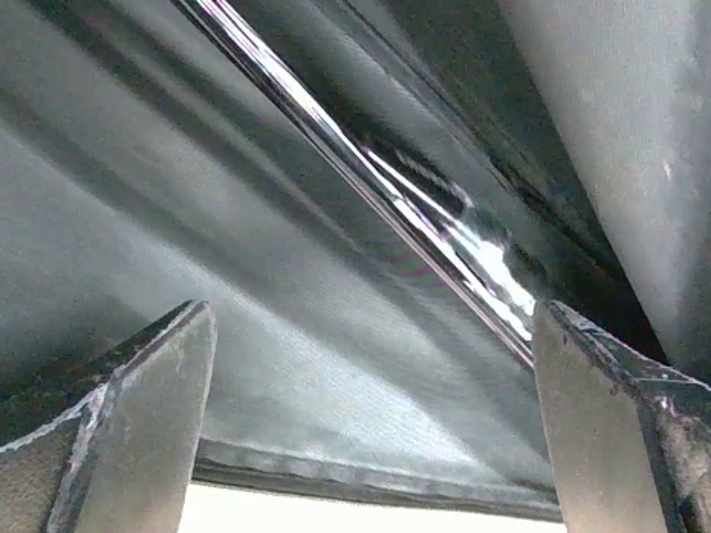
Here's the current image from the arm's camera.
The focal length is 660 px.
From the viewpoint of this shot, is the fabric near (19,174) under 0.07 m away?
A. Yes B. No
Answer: B
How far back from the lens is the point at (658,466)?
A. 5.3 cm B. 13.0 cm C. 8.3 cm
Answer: C
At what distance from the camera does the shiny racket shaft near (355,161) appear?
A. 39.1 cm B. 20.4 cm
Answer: B
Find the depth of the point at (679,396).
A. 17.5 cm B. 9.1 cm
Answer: B
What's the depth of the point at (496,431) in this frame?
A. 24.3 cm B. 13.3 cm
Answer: A
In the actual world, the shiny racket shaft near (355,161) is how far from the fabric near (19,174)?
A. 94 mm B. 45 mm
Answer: A
